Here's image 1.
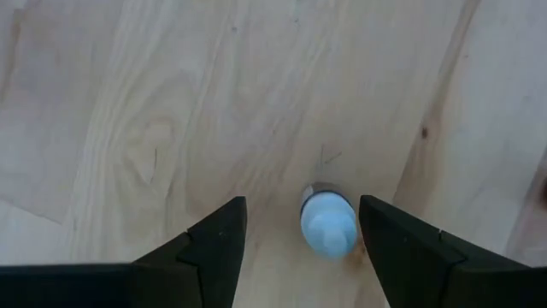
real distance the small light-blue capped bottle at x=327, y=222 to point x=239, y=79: 7.4 centimeters
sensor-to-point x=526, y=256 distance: 11.3 centimeters
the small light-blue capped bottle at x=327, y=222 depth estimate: 8.0 centimeters
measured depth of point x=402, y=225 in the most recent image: 7.7 centimeters
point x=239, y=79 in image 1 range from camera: 12.1 centimeters
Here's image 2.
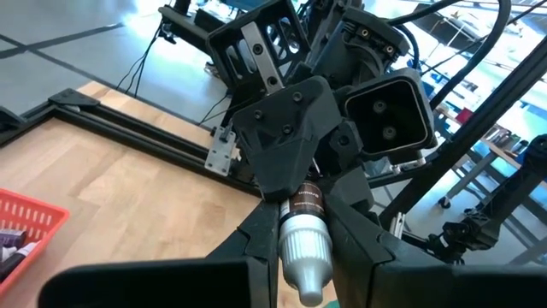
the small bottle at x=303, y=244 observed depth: 8.3 centimeters
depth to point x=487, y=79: 342.2 centimeters
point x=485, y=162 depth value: 323.0 centimeters
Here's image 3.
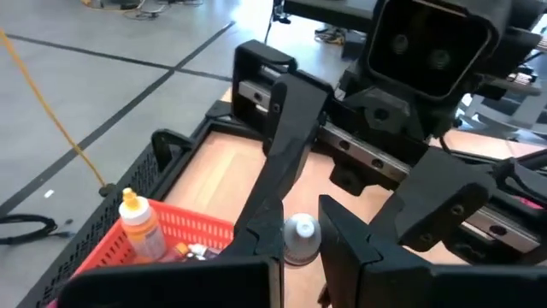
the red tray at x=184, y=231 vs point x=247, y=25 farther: point x=247, y=25
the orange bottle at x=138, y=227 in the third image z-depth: 28.0 centimeters
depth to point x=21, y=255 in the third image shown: 113.3 centimeters
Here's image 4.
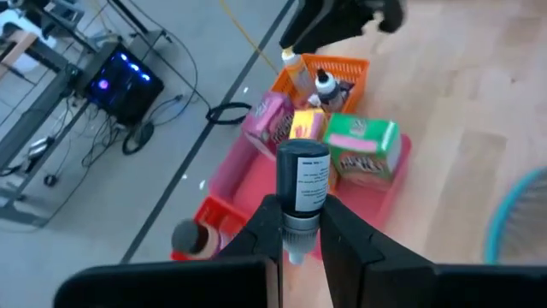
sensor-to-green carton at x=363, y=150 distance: 30.1 centimeters
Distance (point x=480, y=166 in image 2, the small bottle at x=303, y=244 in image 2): 401.9 centimeters
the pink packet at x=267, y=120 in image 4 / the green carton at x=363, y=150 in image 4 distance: 13.5 centimeters
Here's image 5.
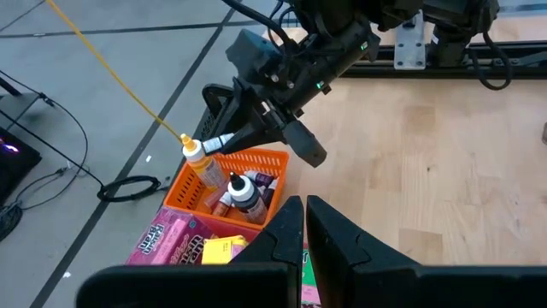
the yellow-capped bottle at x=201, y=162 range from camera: 37.0 centimeters
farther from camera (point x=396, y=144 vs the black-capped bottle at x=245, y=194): point x=396, y=144
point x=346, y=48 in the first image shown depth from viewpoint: 11.6 centimeters
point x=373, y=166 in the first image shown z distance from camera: 11.7 centimeters
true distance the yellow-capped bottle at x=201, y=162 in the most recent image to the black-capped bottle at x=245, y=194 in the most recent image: 9.6 centimeters
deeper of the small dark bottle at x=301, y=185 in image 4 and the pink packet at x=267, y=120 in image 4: the pink packet
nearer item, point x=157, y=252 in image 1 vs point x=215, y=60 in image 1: point x=157, y=252 in image 1
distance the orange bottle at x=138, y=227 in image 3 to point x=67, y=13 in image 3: 408.0 centimeters
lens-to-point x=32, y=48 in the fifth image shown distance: 304.6 centimeters
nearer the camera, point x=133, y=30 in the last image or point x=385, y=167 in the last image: point x=385, y=167 in the last image
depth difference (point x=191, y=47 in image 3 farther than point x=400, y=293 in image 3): 273.3 centimeters
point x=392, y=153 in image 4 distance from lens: 30.7 centimeters
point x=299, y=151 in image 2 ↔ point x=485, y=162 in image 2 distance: 397.3 centimeters
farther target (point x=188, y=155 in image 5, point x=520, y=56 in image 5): point x=520, y=56 in image 5
